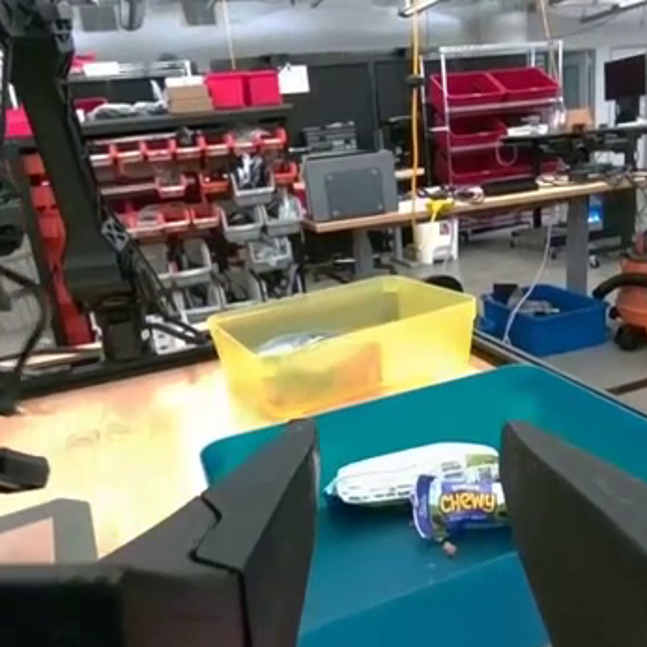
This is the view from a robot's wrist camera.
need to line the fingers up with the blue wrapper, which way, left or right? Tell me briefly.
I'd say right.
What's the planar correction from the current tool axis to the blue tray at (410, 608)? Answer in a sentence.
The gripper should go 0.6 inches to the right and 5.7 inches down.
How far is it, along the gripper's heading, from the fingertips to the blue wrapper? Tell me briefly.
About 8.8 inches along the axis.
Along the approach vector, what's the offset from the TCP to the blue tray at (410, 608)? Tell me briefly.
4.2 inches or so.
